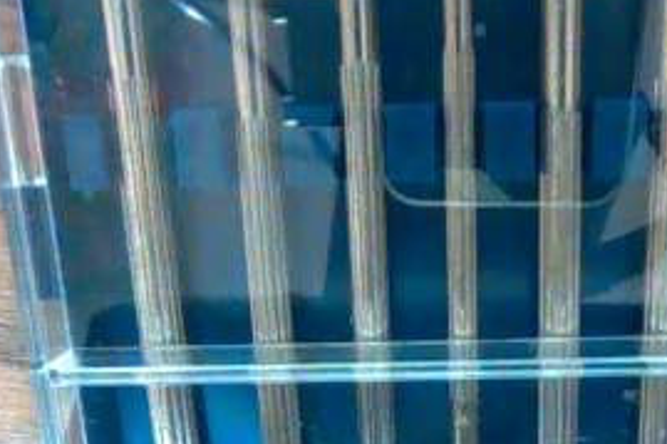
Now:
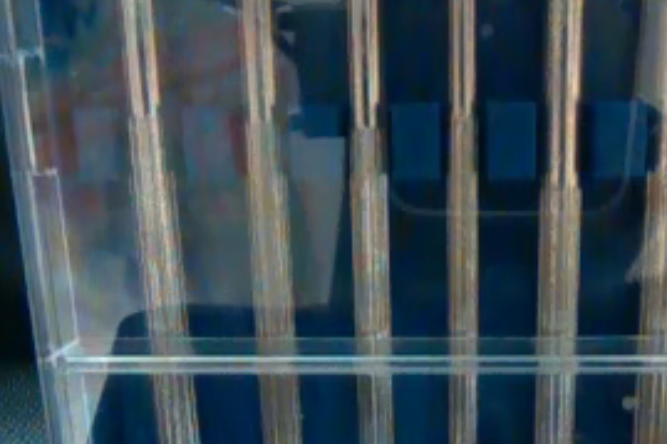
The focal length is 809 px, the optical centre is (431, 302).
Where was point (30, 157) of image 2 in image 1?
moved
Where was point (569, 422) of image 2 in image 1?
moved
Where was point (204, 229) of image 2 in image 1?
moved
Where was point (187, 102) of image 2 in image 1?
moved
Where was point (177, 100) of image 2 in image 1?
moved
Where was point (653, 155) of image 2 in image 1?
moved
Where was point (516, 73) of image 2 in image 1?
moved
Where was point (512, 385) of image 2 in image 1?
moved
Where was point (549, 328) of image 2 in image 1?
moved
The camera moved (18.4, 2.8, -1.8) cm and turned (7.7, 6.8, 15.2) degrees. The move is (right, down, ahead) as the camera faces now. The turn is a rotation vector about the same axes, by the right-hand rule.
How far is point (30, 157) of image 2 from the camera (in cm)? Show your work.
In image 1: it moved, so can't triangulate
Estimated depth ~ 7.9 cm
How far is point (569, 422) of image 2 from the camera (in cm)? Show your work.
In image 1: it moved, so can't triangulate
Estimated depth ~ 8.4 cm
